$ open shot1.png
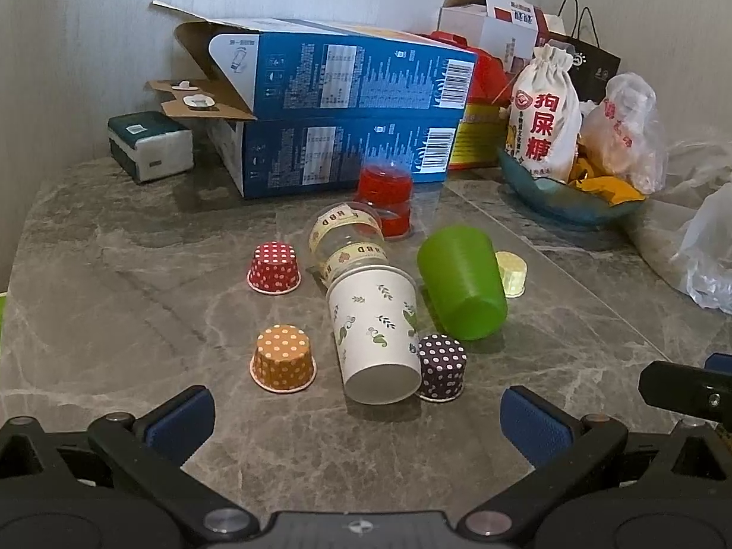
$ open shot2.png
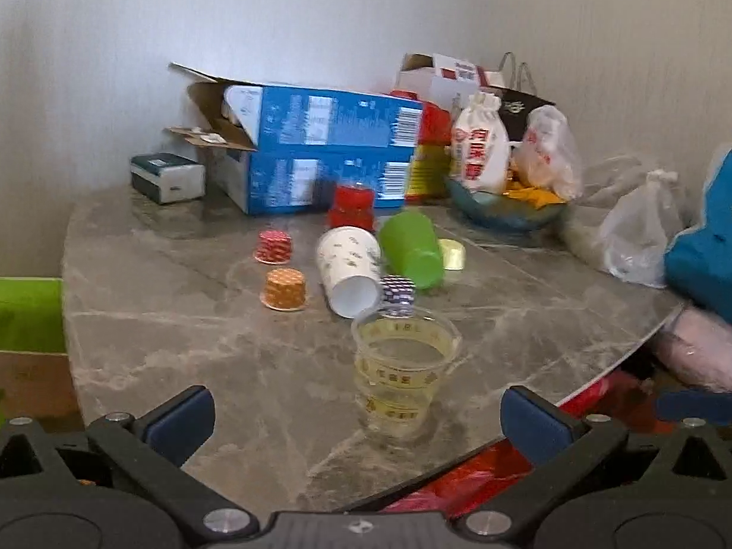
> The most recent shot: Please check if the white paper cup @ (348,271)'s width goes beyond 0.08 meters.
Nope.
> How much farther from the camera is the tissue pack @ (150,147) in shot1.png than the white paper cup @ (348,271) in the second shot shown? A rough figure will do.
0.09 meters.
